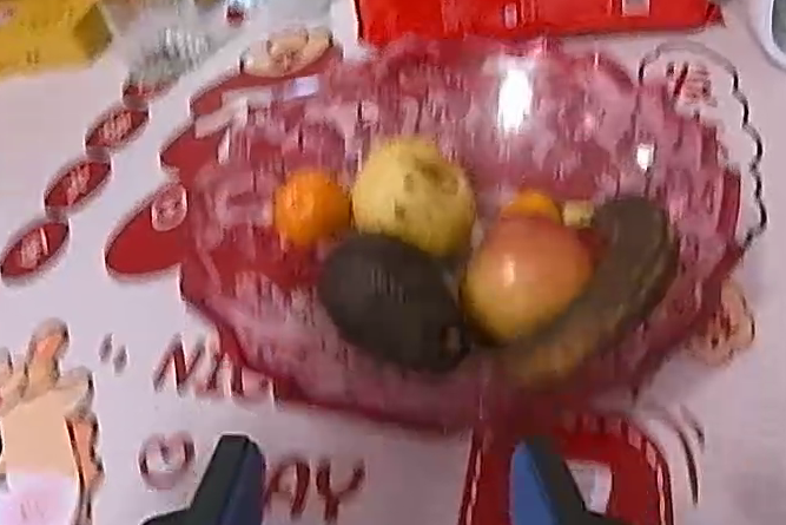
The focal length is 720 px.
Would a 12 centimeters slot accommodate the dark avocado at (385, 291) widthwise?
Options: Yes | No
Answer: Yes
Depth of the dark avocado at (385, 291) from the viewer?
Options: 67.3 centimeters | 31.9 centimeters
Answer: 31.9 centimeters
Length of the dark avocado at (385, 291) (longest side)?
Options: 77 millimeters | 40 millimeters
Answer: 77 millimeters
